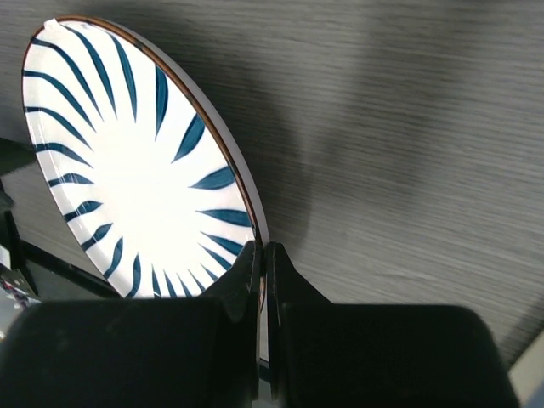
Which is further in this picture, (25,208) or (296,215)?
(25,208)

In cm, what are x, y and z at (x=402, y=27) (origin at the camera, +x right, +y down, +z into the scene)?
(4.4, -6.0, 11.2)

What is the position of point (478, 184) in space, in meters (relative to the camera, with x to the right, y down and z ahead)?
(0.080, -0.007, 0.129)

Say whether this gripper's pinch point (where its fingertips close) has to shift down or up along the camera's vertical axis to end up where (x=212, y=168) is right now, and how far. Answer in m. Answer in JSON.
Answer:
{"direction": "up", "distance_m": 0.035}

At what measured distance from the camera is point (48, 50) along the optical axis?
6.85 inches

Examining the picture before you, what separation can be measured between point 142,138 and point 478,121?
6.23 inches

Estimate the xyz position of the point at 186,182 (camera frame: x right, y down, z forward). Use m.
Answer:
(-0.047, -0.011, 0.179)

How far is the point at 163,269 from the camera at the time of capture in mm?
234

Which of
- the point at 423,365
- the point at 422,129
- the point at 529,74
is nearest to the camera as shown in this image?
the point at 423,365

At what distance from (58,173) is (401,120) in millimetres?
238

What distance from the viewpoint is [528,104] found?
10.8 cm

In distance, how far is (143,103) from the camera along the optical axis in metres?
0.17

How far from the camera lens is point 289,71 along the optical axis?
138mm

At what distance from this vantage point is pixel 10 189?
33.6 centimetres

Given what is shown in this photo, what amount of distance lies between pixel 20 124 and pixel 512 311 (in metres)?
0.34

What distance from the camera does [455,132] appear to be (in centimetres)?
12.2

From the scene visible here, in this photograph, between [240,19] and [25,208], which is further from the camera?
[25,208]

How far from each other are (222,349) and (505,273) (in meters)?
0.15

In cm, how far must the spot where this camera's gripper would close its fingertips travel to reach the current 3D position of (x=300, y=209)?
3.6

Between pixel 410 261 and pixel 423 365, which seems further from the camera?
pixel 410 261

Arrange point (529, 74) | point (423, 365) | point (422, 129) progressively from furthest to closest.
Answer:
point (422, 129) → point (529, 74) → point (423, 365)

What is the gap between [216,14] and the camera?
0.14 metres

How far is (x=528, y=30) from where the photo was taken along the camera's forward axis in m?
0.10

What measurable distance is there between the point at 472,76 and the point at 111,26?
0.14 m

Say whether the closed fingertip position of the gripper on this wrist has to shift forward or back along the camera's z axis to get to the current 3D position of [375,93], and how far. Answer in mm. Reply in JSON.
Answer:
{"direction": "back", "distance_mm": 22}

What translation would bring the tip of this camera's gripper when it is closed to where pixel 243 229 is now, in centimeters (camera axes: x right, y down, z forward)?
(-1.2, -0.5, 1.6)

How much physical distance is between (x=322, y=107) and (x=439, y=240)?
79 millimetres
